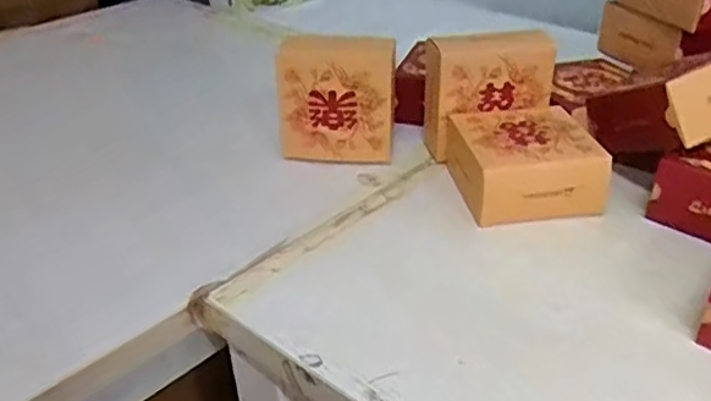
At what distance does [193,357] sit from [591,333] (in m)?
0.28

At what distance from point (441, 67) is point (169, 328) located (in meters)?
0.30

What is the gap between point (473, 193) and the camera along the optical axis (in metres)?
0.53

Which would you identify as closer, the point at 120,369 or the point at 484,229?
the point at 120,369

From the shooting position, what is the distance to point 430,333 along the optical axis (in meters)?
0.44

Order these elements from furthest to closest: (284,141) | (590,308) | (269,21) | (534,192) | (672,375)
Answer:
(269,21)
(284,141)
(534,192)
(590,308)
(672,375)

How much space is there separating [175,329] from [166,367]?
0.121ft

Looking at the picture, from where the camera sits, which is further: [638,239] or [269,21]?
[269,21]

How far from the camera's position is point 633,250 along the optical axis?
506mm

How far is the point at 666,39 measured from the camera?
0.63m

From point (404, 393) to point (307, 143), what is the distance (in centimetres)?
29.5

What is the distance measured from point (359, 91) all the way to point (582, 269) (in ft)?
0.78

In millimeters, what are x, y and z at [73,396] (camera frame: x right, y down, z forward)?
(-171, 119, 414)

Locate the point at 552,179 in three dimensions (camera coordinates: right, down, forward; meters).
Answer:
(0.147, -0.016, 0.508)

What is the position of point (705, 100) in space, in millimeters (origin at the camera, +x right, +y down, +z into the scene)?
(258, -73, 503)

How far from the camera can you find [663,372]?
40.2 cm

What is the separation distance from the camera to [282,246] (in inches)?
20.22

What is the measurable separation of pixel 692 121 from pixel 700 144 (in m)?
0.03

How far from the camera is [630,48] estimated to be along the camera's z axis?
65.6 centimetres

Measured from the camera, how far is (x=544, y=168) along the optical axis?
0.51 metres

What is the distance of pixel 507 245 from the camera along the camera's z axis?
0.52m

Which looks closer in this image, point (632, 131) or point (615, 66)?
point (632, 131)

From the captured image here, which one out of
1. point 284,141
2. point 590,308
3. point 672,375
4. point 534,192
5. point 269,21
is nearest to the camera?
point 672,375
